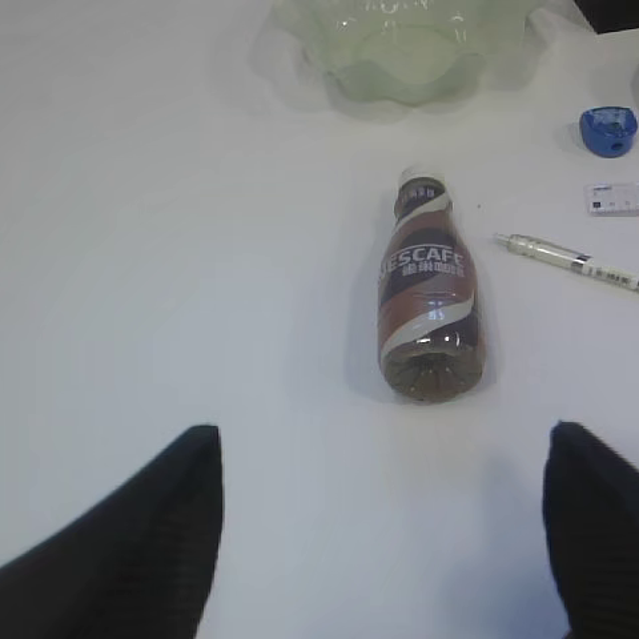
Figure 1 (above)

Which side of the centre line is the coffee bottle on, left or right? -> right
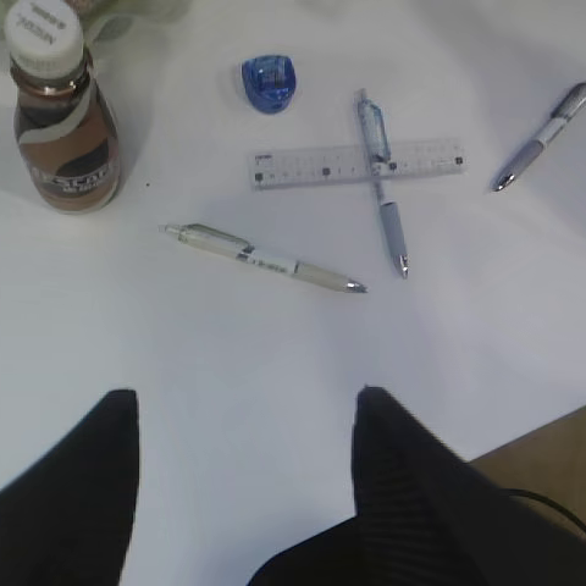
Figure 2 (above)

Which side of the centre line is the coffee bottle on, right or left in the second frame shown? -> left
